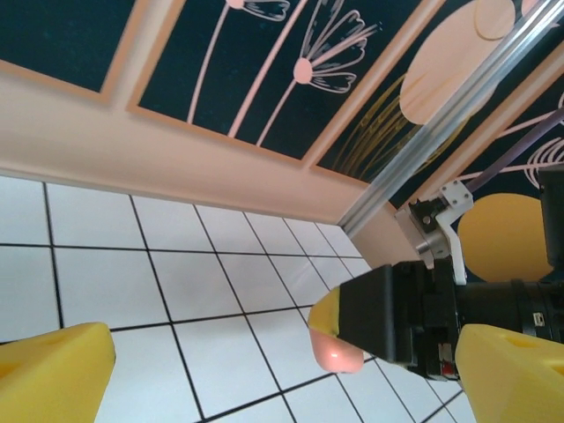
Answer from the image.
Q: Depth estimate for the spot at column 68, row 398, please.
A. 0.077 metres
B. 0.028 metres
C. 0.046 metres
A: A
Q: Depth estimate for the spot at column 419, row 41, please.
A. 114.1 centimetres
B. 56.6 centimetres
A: B
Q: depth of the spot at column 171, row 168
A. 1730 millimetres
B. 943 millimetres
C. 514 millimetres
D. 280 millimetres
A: C
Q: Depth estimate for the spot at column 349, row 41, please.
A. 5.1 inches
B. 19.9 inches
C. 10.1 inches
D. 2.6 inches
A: B
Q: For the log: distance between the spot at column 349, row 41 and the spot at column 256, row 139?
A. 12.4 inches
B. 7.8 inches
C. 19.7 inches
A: B
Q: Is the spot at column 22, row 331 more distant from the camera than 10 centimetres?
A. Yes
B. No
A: A
